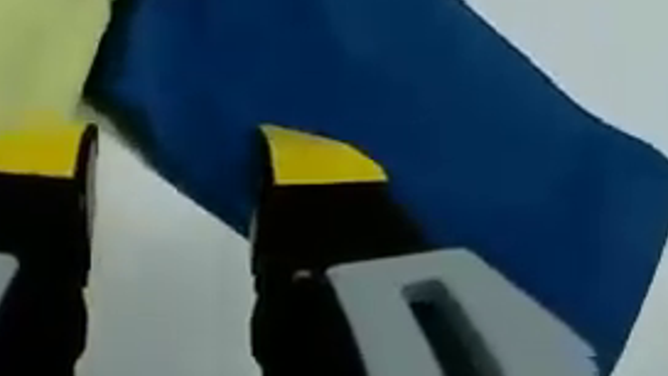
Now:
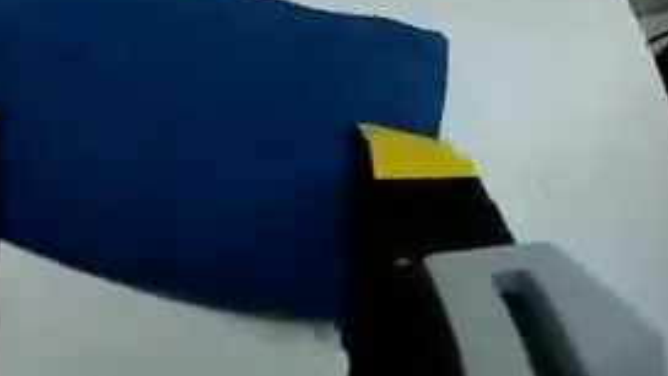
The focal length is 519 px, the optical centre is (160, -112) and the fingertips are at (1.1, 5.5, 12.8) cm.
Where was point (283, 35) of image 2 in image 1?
[560, 134]
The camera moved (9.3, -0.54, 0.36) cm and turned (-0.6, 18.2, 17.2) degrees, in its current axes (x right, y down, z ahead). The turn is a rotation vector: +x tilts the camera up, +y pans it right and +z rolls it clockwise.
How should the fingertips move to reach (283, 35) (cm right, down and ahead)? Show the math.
Match in image 1: (560, 134)
Lens distortion: too large to triangulate
Depth by eye: about 17.1 cm
Right of the camera: about 4.2 cm
Down from the camera: about 5.1 cm
From the fingertips = (right, down, depth) - fingertips = (4.2, 5.1, 17.1) - (1.1, 5.5, 12.8) = (3.1, -0.4, 4.3) cm
Would the fingertips close on that exact spot? no
